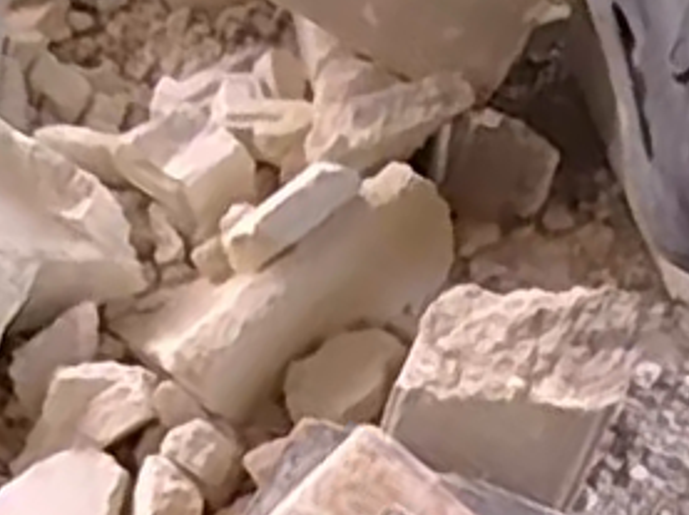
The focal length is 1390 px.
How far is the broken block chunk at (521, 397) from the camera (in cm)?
69.2
